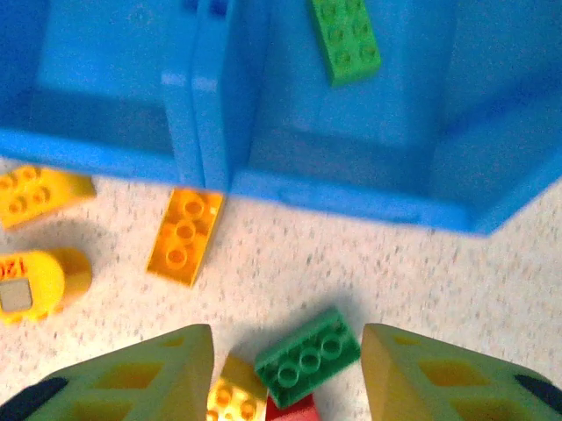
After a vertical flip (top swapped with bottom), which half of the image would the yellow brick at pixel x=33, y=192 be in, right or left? left
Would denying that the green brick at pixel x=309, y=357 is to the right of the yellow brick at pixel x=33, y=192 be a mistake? yes
